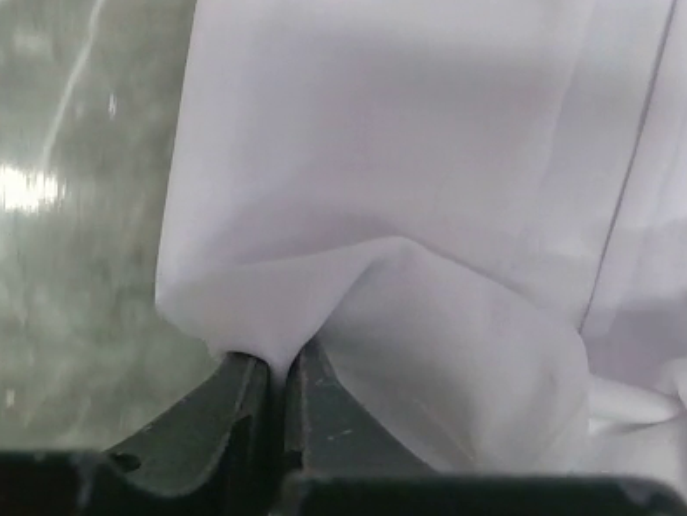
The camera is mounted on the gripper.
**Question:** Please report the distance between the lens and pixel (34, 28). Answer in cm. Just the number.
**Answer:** 15.9

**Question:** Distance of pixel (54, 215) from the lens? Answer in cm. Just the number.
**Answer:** 17.6

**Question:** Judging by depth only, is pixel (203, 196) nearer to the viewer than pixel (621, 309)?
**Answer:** yes

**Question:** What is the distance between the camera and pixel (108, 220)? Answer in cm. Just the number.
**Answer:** 18.0

